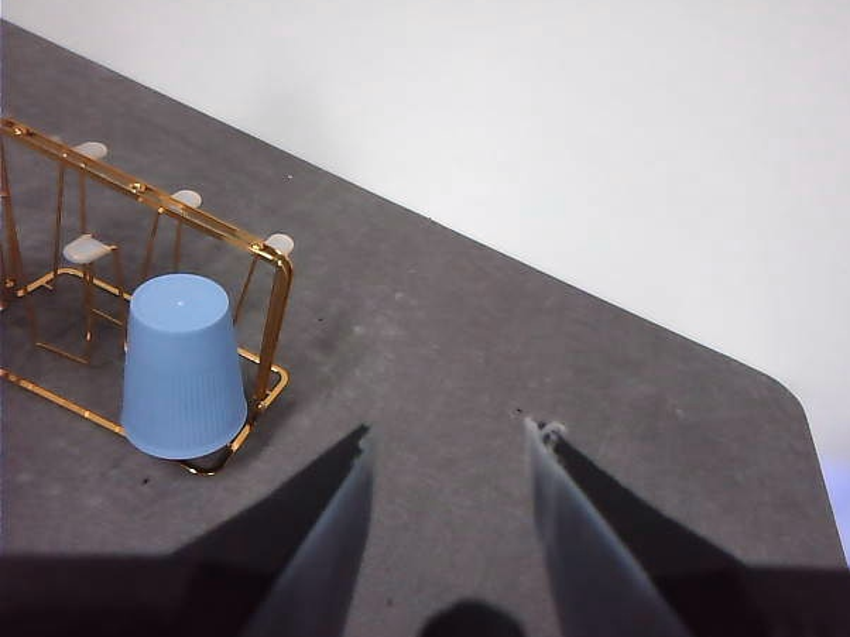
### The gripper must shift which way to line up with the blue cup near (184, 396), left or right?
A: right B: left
B: left

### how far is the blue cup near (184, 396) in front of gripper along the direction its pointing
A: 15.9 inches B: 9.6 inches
B: 9.6 inches

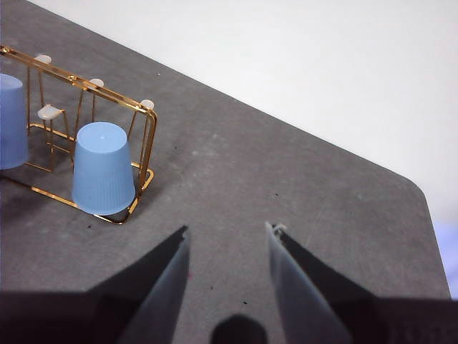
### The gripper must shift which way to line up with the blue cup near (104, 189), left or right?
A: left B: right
A: left

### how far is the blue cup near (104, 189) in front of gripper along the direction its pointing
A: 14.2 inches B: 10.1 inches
B: 10.1 inches

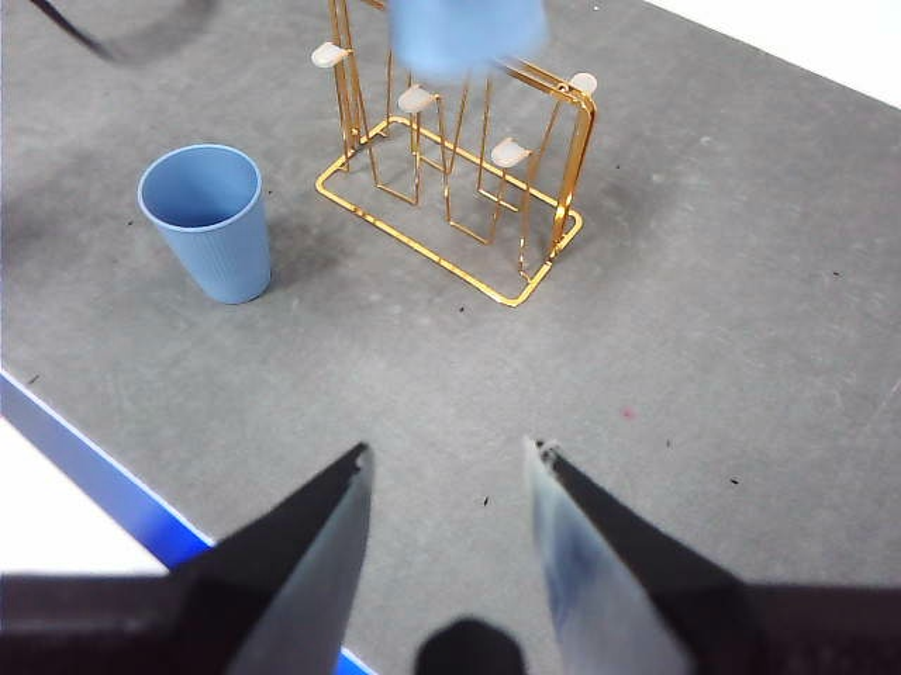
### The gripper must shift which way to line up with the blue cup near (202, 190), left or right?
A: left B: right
A: left

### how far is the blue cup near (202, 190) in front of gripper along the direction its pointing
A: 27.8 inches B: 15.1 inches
B: 15.1 inches

